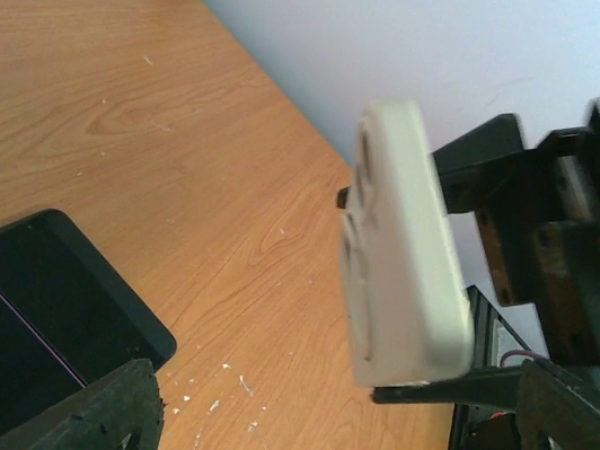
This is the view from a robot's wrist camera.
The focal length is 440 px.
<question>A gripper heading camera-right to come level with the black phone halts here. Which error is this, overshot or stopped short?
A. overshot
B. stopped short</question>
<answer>A. overshot</answer>
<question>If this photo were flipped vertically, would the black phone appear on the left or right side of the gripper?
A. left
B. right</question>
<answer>A. left</answer>
